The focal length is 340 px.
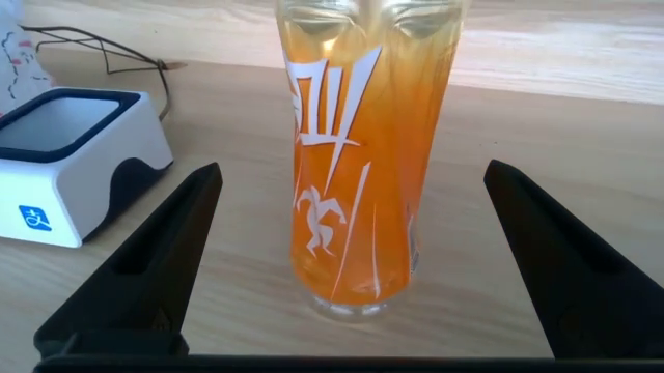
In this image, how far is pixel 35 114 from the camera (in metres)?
0.262

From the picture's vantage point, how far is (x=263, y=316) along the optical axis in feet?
0.703

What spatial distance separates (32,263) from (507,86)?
0.516 m

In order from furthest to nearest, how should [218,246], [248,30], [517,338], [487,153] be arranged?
1. [248,30]
2. [487,153]
3. [218,246]
4. [517,338]

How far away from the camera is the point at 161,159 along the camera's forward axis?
29.4cm

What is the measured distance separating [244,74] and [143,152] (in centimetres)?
30.1

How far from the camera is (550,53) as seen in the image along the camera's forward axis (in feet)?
1.329

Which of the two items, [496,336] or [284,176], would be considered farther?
[284,176]

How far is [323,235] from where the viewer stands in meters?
0.149

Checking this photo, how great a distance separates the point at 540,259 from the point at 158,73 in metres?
0.595

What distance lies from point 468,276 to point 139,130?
268mm

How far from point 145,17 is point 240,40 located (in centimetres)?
18.4

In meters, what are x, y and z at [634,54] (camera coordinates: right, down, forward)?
(0.345, -0.151, 0.382)

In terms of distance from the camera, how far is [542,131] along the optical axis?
0.367 m

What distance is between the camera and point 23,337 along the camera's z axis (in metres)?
0.196

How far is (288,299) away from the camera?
22.2 centimetres

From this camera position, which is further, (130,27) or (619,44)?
(130,27)

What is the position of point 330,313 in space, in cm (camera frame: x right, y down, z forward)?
(0.0, 7.8, 20.8)

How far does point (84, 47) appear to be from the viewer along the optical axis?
647 millimetres

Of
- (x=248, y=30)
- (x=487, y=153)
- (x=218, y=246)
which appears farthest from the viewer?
(x=248, y=30)

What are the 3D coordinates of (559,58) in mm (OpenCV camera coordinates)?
(276, -155, 405)

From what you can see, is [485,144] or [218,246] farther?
[485,144]

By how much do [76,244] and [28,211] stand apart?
34 millimetres
